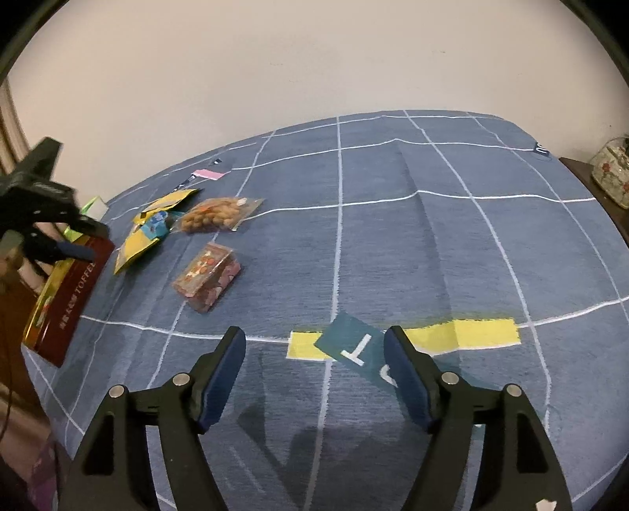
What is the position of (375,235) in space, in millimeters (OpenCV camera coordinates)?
(46, -24, 176)

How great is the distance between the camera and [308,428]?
0.331ft

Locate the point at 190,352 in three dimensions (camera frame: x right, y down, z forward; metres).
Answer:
(-0.086, 0.059, 0.147)

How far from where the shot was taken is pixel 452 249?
14.9cm

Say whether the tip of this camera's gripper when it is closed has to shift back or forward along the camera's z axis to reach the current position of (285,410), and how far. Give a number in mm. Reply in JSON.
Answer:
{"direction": "back", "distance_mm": 20}

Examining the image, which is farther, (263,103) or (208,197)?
(263,103)

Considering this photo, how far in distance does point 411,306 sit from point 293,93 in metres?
0.434

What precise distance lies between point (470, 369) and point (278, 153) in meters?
0.348

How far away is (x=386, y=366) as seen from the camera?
0.113 meters

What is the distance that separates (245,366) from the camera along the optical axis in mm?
131

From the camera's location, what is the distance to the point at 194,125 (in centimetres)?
42.7

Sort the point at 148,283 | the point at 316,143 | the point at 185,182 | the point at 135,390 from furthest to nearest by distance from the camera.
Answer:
the point at 185,182 → the point at 316,143 → the point at 148,283 → the point at 135,390

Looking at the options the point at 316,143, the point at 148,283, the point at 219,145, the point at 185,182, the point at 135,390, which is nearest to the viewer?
the point at 135,390

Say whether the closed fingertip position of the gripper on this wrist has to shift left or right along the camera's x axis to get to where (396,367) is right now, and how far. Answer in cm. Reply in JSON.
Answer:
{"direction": "right", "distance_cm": 3.5}

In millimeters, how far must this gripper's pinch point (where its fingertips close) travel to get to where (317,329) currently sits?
9

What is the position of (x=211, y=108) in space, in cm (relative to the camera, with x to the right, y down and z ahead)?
(-21.5, -33.5, 39.7)

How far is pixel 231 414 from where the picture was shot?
113 mm

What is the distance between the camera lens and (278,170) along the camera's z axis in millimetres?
290

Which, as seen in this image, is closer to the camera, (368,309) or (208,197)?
(368,309)

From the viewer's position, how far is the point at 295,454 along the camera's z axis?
92mm

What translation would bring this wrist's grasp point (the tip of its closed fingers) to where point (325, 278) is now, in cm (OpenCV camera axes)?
(0.7, -2.9, 3.2)

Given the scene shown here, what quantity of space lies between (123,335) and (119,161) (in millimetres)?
630

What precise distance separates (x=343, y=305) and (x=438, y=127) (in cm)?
32.7

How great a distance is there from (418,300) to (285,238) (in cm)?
11.6

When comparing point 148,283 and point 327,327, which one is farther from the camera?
point 148,283

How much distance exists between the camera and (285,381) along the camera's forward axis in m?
0.121

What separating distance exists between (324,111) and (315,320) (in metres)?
0.414
